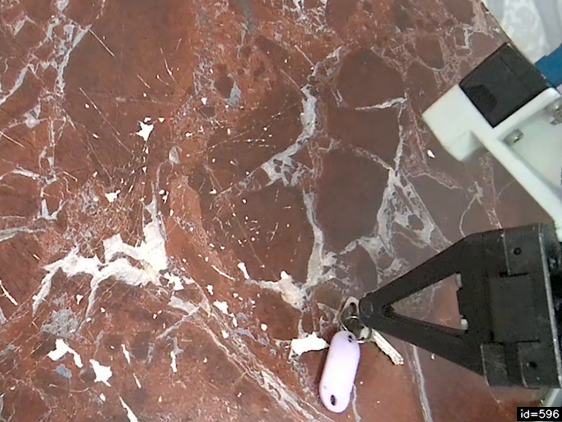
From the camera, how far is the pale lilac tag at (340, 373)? Depth: 12.2 inches.
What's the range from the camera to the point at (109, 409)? The point at (109, 409) sits about 8.6 inches away.
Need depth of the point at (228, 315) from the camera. Its depth is about 11.1 inches.
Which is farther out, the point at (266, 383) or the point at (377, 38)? The point at (377, 38), it's more distant.
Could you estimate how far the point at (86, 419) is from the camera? About 8.2 inches.
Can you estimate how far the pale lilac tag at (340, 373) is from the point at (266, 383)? Just about 2.1 inches.
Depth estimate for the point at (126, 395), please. Approximately 8.9 inches.
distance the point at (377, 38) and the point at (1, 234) It comes to 13.8 inches.
